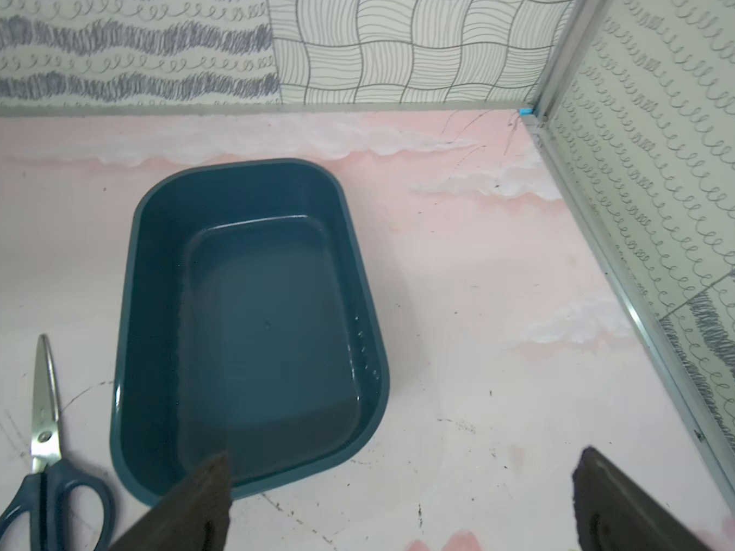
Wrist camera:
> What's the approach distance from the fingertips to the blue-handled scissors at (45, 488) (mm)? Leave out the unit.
89
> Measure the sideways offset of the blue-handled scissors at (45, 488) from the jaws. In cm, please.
left: 23.3
